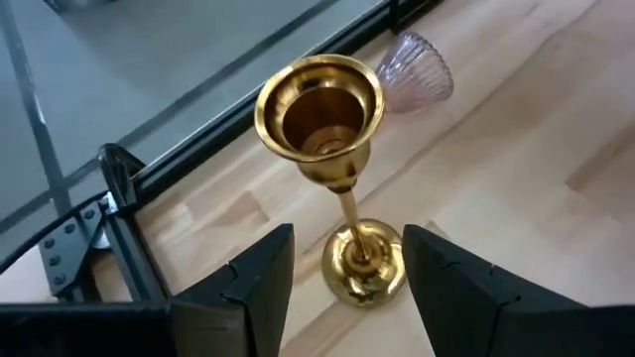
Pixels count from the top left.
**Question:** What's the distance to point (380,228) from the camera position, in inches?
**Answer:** approximately 9.9 inches

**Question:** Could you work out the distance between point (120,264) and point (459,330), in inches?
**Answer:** approximately 11.0 inches

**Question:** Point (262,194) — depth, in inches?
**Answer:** approximately 11.5 inches

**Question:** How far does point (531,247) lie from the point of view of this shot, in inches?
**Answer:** approximately 9.1 inches

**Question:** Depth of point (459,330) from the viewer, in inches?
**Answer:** approximately 2.8 inches

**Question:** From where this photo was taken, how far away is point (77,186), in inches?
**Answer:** approximately 57.8 inches

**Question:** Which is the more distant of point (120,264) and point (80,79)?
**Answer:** point (80,79)

